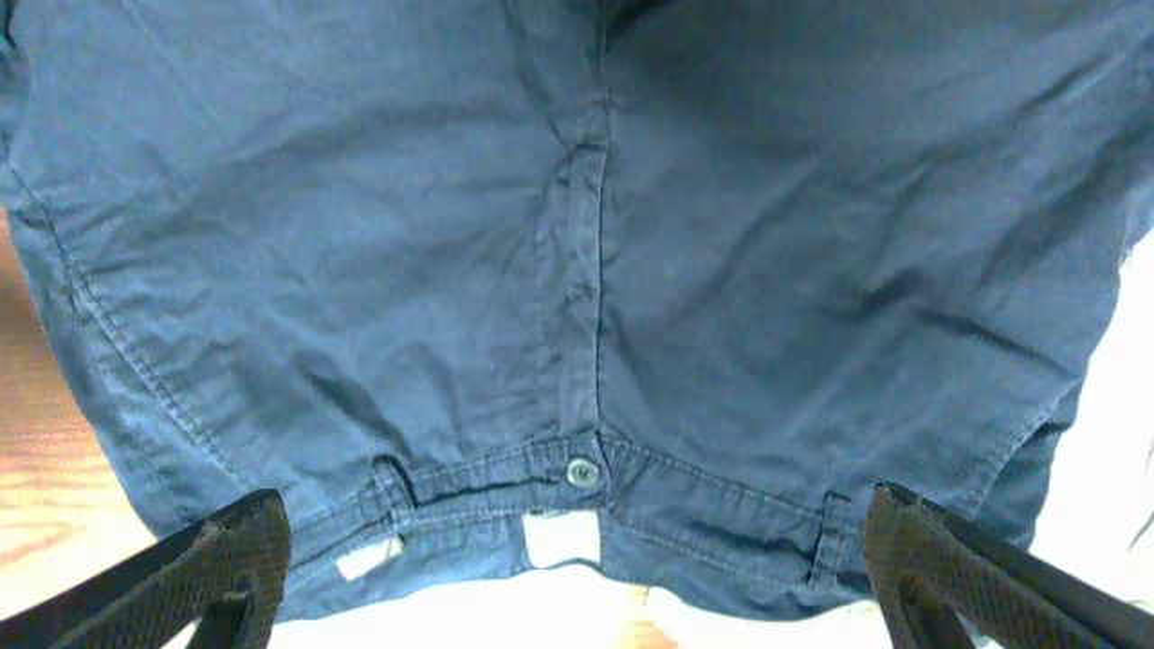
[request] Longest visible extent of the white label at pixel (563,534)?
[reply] Roughly 3.8 cm.
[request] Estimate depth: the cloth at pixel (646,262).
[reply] Roughly 26.1 cm.
